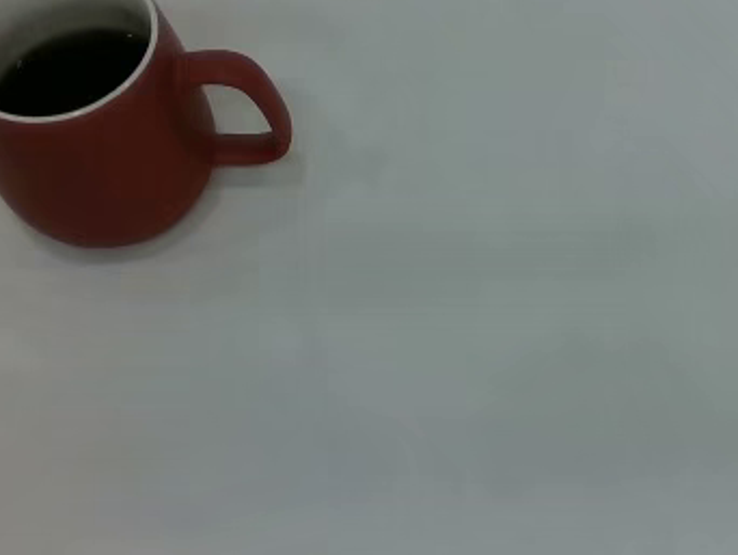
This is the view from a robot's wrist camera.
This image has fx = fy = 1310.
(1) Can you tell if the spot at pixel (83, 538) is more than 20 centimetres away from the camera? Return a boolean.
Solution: True
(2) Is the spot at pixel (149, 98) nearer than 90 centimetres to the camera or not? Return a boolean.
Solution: True
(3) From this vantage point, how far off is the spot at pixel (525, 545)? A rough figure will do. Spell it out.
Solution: Forty-nine centimetres.
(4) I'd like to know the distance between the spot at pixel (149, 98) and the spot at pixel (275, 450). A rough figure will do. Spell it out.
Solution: Fifteen centimetres.
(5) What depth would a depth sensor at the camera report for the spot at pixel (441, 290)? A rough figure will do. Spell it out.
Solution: Fifty-five centimetres.
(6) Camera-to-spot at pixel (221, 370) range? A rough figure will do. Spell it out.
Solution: Fifty-three centimetres.
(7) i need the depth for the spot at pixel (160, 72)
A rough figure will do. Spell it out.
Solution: Fifty-three centimetres.
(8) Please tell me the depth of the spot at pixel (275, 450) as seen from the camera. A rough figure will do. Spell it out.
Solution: Fifty-one centimetres.
